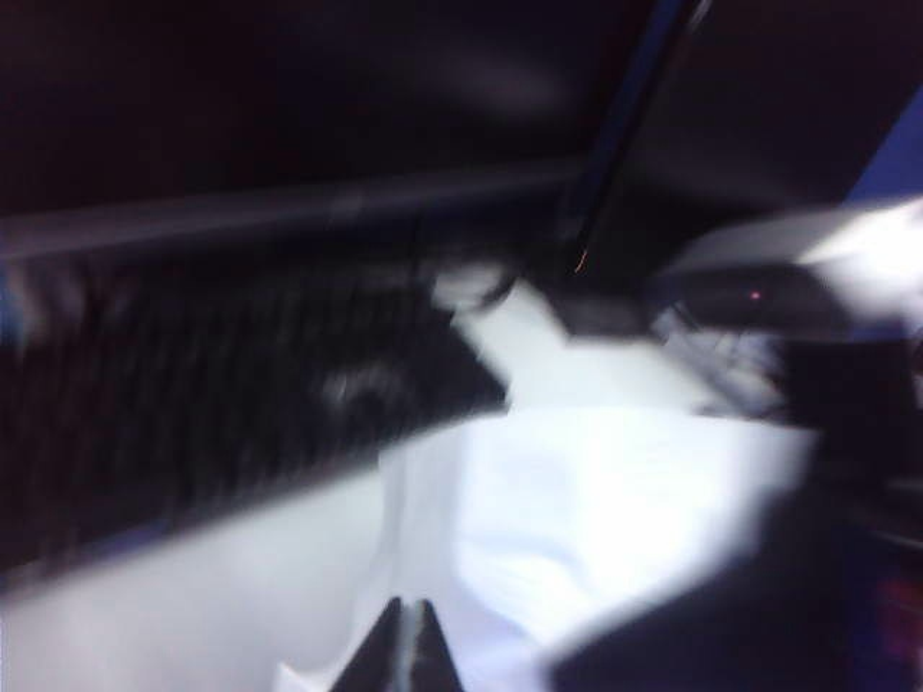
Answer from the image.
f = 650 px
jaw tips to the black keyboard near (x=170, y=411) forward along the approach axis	24.0 centimeters.
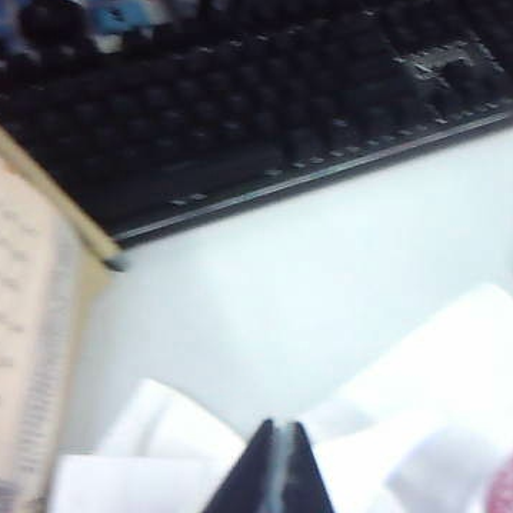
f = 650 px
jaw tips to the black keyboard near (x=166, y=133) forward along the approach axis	26.4 centimeters.
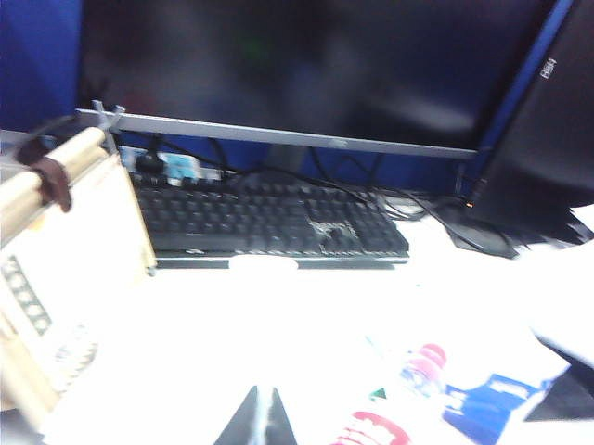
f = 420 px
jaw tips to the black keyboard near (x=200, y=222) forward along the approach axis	35.9 centimeters.
